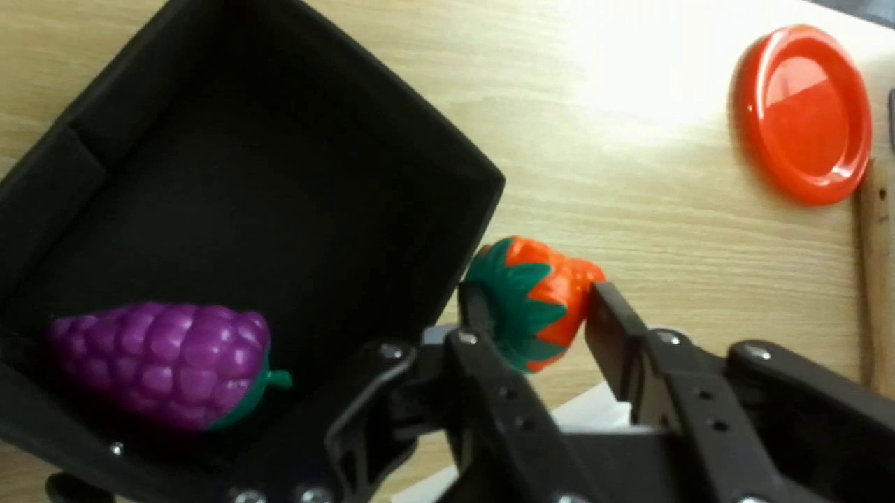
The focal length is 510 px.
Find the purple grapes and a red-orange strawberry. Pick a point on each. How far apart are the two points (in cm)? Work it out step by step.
Purple grapes: pixel (165, 363), depth ≈ 17.5 cm
Red-orange strawberry: pixel (517, 300), depth ≈ 15.6 cm
Difference across the image ≈ 12.0 cm
Depth difference = 17.5 - 15.6 = 1.9 cm
Straight-line distance = √(difference across the image² + depth difference²) = √(12.0² + 1.9²) = 12.1 cm
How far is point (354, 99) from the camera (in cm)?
22.3
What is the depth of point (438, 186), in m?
0.248
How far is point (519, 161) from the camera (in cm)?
29.0
